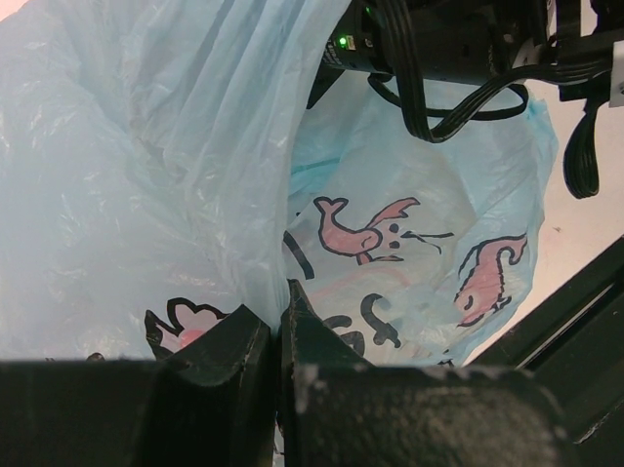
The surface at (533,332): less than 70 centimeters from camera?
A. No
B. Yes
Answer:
B. Yes
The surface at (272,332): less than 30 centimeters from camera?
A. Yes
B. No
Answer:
A. Yes
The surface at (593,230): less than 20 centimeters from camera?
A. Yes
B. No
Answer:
B. No
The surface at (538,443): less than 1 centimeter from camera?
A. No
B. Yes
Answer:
A. No
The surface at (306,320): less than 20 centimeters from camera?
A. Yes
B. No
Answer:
A. Yes
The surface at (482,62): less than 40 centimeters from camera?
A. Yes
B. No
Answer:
A. Yes
